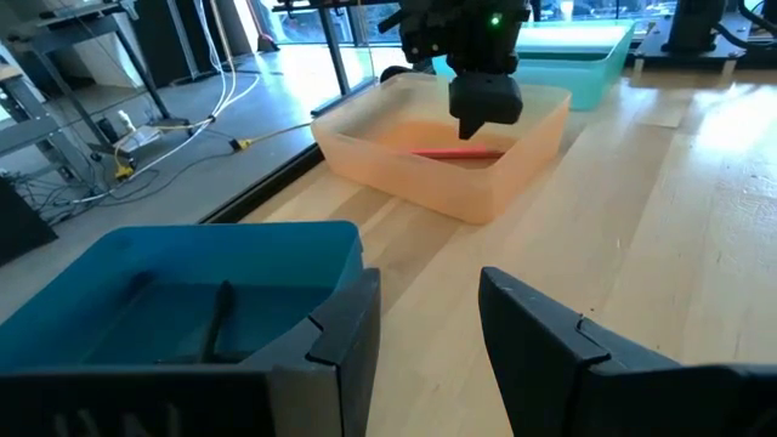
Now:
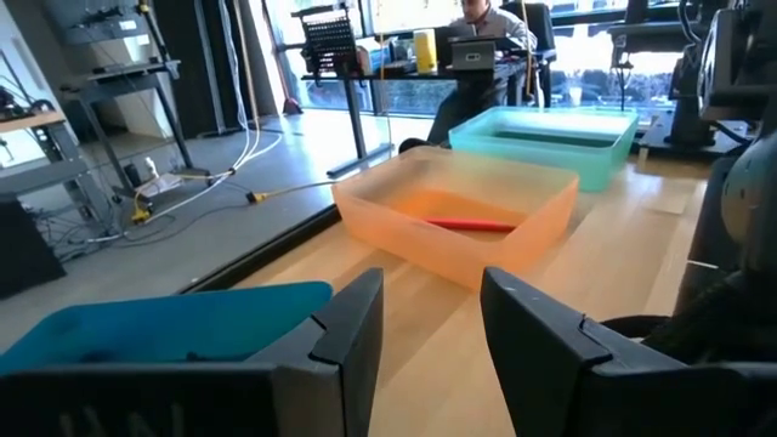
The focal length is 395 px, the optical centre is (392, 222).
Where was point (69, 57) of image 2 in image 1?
[9, 0]
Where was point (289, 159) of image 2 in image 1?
[270, 101]
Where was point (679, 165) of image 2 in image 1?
[676, 75]
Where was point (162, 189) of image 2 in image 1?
[141, 143]
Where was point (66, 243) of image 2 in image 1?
[51, 206]
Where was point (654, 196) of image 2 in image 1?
[649, 110]
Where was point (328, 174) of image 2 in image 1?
[312, 113]
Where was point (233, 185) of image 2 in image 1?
[215, 133]
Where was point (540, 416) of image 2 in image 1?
on the gripper
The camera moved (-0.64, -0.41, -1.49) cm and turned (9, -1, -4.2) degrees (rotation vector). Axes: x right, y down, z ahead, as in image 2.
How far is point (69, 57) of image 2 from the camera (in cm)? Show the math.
Same point in image 1: (9, 0)
Lens distortion: small
With the camera's turn undone = (9, 0) rotated by (-9, 1, 4.2) degrees = (63, 54)
Shift in x = 63 - 69 = -6 px, too small to triangulate
Estimated depth ≈ 309.5 cm
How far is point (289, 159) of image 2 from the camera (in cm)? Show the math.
Same point in image 1: (270, 101)
Lens distortion: small
With the camera's turn undone = (270, 101) rotated by (-9, 1, 4.2) degrees = (288, 159)
Shift in x = 288 - 289 = -1 px, too small to triangulate
Estimated depth ≈ 382.0 cm
